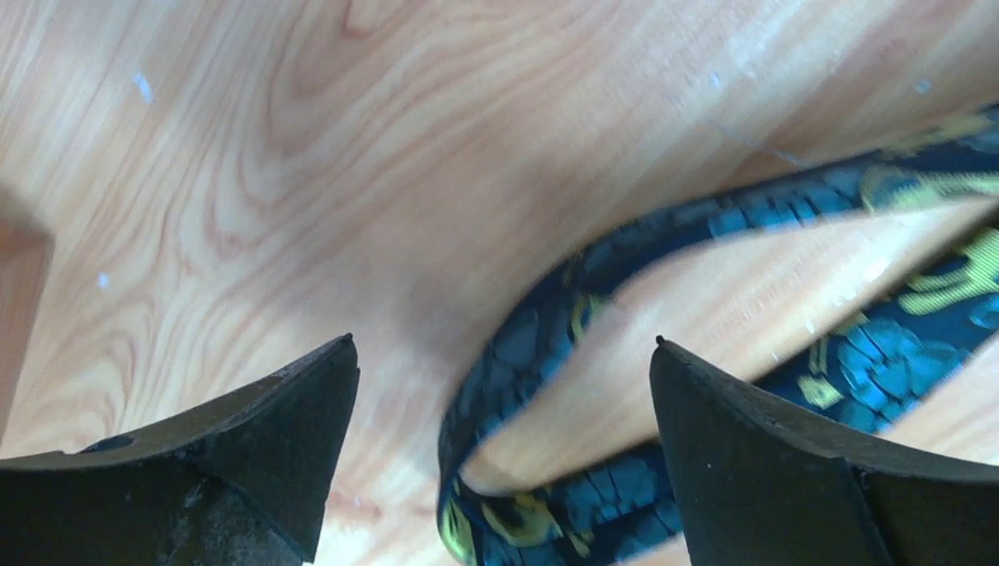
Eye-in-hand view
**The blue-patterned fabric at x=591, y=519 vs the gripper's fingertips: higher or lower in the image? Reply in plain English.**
The blue-patterned fabric at x=591, y=519 is lower in the image.

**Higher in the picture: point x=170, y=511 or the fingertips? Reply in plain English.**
The fingertips are higher in the picture.

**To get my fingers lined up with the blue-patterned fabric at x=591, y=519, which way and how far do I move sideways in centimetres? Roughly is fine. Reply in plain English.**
Measured left/right from the fingertips, the blue-patterned fabric sits 3 centimetres right.

